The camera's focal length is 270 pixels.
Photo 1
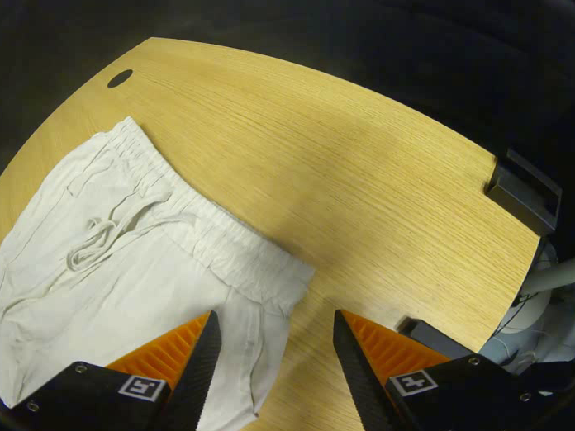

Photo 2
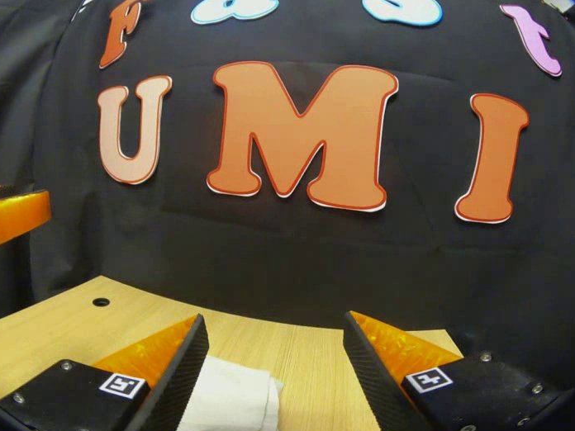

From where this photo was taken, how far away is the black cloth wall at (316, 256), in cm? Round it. Around 53 centimeters
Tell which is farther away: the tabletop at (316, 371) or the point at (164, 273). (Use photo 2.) The point at (164, 273)
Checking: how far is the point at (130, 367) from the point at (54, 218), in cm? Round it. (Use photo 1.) Around 25 centimeters
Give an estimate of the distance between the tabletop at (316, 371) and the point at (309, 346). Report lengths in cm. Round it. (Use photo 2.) Around 9 centimeters
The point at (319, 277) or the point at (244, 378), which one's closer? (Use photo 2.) The point at (244, 378)
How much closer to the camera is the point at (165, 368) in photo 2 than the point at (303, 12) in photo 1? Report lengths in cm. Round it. 37 centimeters
